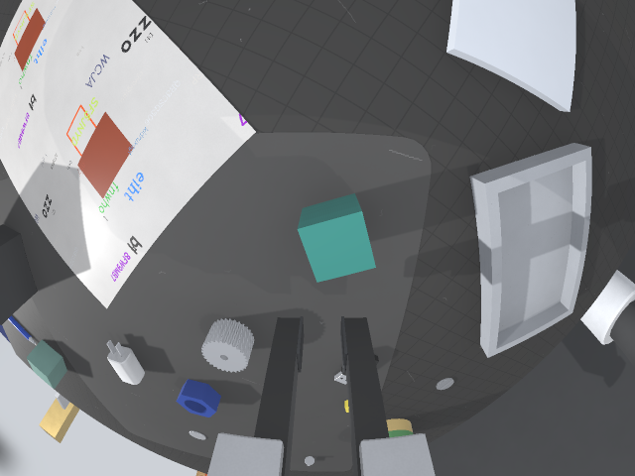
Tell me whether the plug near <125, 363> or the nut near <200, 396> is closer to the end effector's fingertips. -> The nut
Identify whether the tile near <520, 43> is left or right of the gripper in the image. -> Right
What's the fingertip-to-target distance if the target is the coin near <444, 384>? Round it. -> Roughly 17 centimetres
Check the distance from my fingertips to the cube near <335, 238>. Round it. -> Roughly 5 centimetres
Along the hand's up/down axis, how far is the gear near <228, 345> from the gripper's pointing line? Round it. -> 3 centimetres down
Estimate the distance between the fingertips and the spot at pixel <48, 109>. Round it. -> Roughly 26 centimetres
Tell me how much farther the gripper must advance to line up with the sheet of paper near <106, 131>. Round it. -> Roughly 3 centimetres
